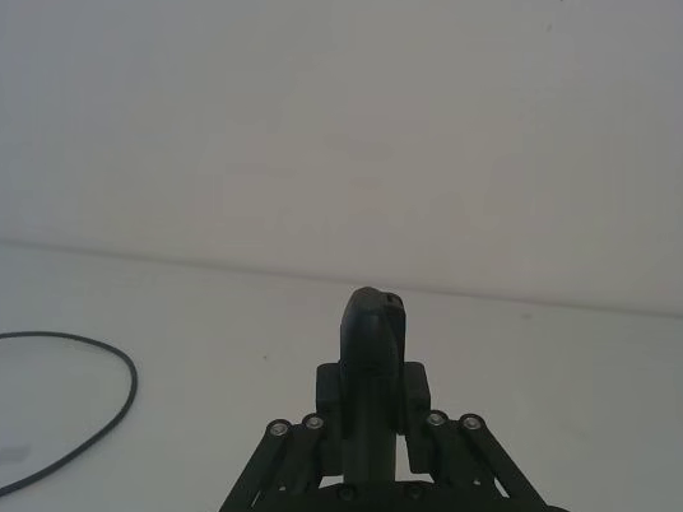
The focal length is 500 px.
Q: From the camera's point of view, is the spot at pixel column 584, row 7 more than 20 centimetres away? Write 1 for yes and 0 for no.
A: 1
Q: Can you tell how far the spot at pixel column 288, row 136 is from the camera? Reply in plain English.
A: Estimated at 49.9 centimetres.
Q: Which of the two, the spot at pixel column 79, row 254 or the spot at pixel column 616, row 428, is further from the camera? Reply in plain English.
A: The spot at pixel column 79, row 254 is further away.
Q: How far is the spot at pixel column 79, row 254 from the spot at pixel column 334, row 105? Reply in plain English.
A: approx 33.8 centimetres
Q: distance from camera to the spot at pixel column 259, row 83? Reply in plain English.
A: It's roughly 47.9 centimetres from the lens.
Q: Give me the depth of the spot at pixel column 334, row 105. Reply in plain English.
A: I'd estimate 47.9 centimetres.
